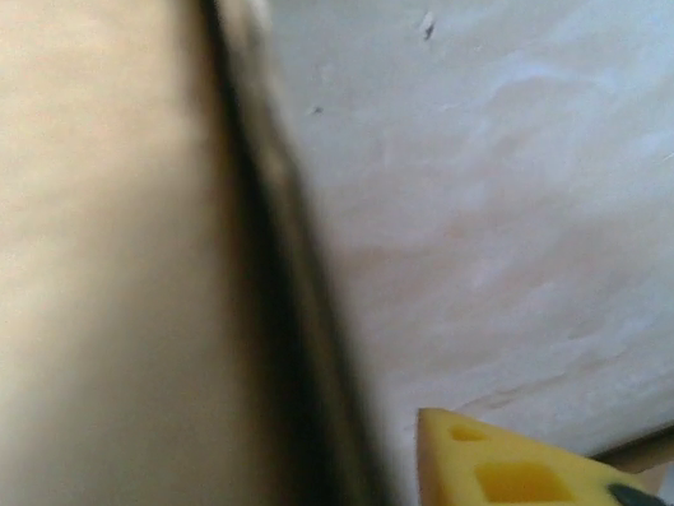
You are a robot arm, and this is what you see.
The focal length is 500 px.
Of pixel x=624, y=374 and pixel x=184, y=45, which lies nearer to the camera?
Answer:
That would be pixel x=184, y=45.
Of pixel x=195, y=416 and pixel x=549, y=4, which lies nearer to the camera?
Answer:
That would be pixel x=549, y=4.
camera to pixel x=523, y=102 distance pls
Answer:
Pixel x=523, y=102 sits about 7.1 cm away.
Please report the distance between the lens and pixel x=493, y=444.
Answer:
It's roughly 7.4 cm from the lens.
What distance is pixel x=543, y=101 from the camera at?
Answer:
I'd estimate 7.2 cm.
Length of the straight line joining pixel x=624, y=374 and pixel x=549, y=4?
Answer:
Approximately 19.0 cm.
